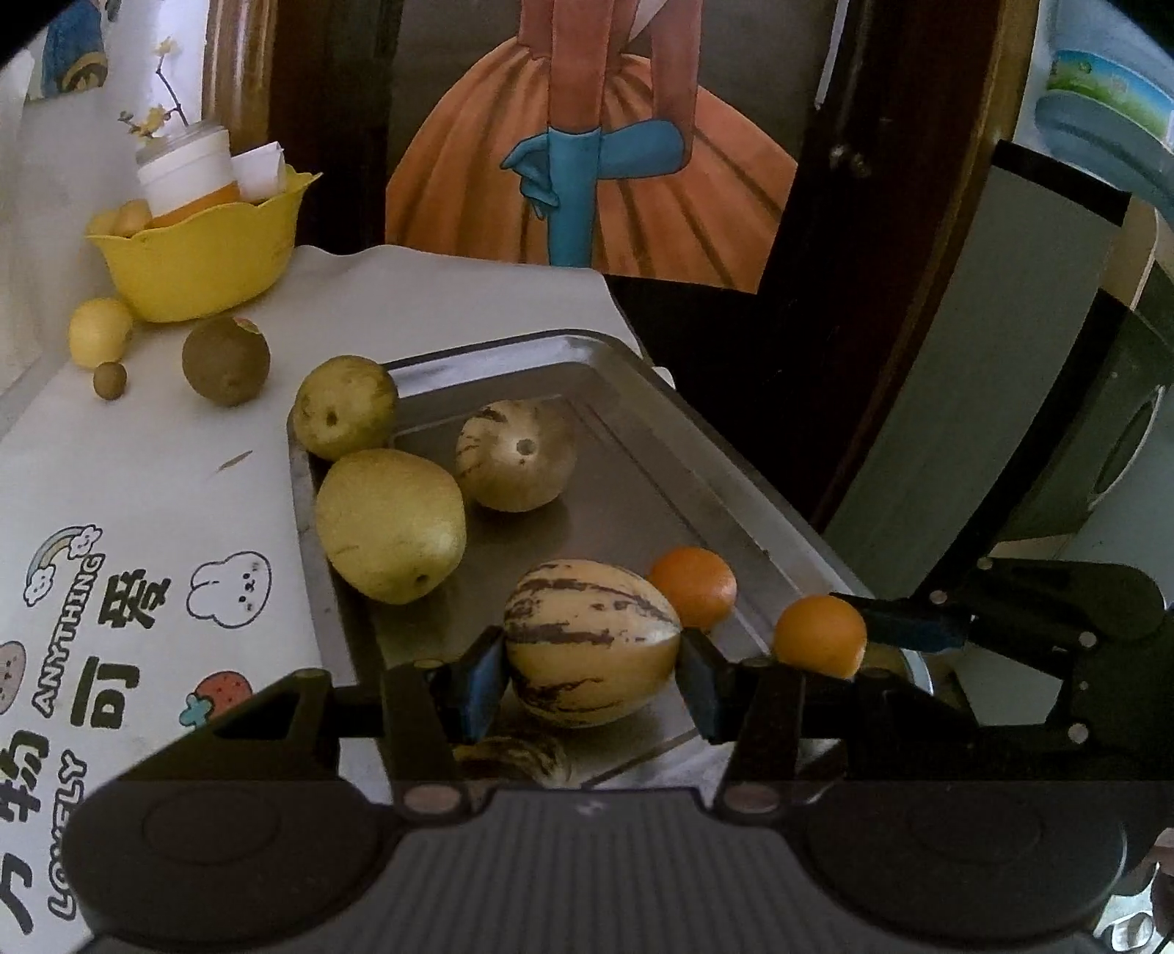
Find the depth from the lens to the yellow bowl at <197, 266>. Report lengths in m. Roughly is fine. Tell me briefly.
0.29 m, roughly.

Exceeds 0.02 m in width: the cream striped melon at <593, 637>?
Yes

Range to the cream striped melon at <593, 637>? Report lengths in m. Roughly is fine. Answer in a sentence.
It's roughly 0.14 m from the lens.

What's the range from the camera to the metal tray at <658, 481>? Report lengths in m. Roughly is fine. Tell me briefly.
Roughly 0.26 m from the viewpoint.

